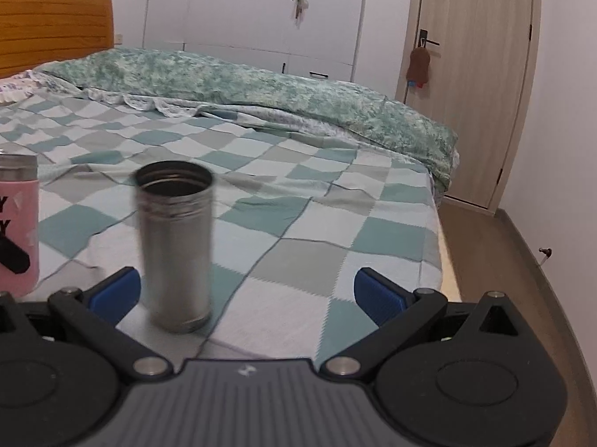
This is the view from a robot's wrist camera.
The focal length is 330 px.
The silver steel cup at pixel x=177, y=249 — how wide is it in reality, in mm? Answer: 56 mm
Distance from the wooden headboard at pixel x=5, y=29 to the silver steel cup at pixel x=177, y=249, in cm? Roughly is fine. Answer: 185 cm
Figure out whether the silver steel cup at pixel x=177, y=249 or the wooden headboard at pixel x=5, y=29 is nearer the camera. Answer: the silver steel cup
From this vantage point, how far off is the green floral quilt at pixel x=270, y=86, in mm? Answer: 1019 mm
